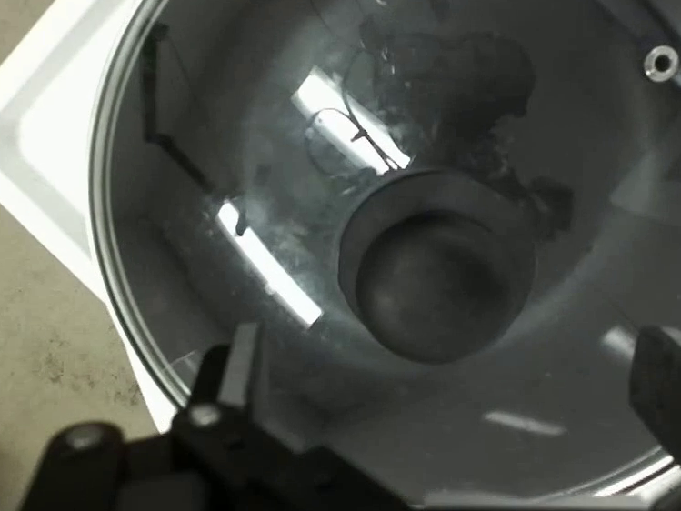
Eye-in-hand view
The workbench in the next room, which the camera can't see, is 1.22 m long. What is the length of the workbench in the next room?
The workbench in the next room is 1.22 m long.
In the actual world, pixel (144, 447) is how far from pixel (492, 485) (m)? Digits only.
0.209
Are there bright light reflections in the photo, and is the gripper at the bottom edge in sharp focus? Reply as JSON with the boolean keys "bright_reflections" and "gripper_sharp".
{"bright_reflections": true, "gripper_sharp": false}
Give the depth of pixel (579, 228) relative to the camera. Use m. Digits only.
0.303
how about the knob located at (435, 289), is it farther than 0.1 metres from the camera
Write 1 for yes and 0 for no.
1
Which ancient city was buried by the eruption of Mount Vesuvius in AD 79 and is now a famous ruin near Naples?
The city was Pompeii.
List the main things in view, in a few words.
Glossy round lid-like object, dark gripper parts, white surface, speckled floor
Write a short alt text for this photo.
A robot gripper's camera looks down on a shiny, dark, round surface with a metal rim and a dark round piece in the middle.
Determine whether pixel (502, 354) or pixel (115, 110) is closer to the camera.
pixel (115, 110)
